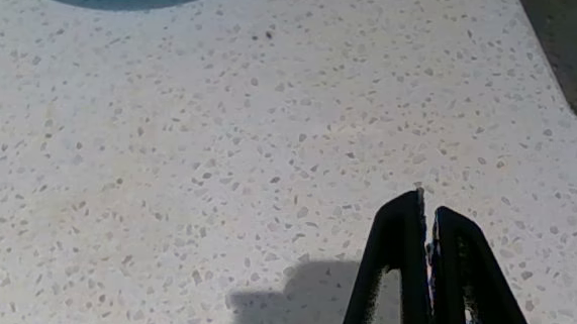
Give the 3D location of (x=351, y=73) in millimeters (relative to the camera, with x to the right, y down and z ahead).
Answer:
(30, -41, 317)

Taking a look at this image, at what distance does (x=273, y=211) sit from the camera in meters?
0.285

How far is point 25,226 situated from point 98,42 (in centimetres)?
9.9

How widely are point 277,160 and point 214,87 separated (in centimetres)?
5.0

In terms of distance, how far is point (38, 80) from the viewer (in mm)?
331

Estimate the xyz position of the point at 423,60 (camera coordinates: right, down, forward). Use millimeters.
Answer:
(65, -48, 317)

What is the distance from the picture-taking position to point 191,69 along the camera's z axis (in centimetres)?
32.6

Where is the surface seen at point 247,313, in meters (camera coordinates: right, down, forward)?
(-0.017, 0.062, 0.264)

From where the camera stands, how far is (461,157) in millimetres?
288

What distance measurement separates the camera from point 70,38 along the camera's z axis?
341 mm

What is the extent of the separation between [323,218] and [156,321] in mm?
81

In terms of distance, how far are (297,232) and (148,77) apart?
0.357 feet

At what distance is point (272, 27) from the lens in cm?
33.4

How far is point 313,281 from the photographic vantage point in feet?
0.878

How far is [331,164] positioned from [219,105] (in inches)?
2.39

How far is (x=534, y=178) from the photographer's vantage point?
0.280 meters

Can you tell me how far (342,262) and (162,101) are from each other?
116 mm

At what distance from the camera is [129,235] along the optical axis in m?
0.286
